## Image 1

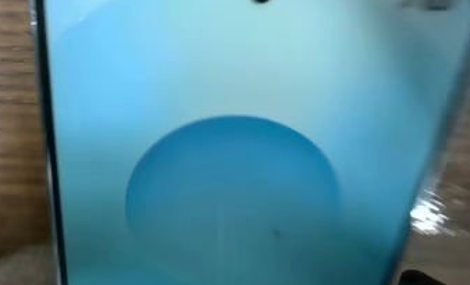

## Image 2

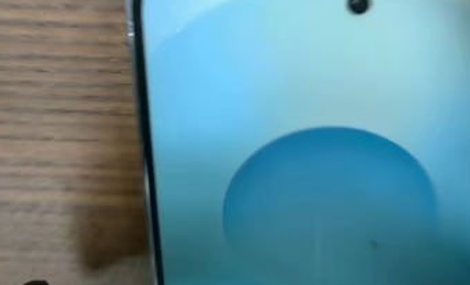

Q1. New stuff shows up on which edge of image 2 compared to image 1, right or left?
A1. left

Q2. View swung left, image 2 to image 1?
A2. no

